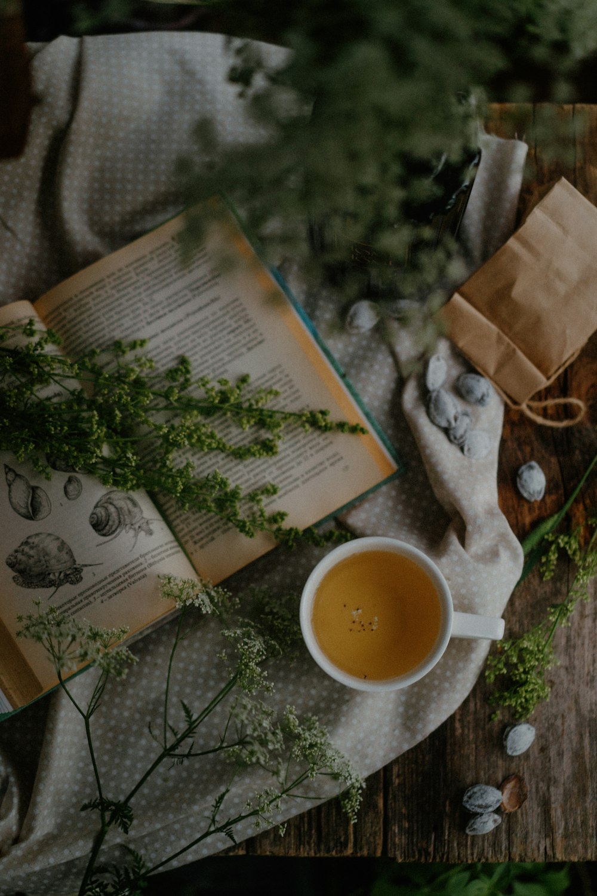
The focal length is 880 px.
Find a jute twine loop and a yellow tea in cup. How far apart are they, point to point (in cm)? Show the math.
Jute twine loop: at (548, 404), depth ≈ 56.4 cm
Yellow tea in cup: at (376, 614), depth ≈ 51.8 cm
Offset in the image plane ≈ 17.0 cm
Depth offset = 56.4 − 51.8 = 4.6 cm
Distance = √(offset in the image plane² + depth offset²) = √(17.0² + 4.6²) = 17.6 cm
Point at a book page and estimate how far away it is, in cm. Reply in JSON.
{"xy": [229, 347], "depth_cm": 55.3}
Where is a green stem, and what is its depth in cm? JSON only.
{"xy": [230, 824], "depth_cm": 45.9}
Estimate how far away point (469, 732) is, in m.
0.552
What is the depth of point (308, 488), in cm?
54.5
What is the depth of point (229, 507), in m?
0.526
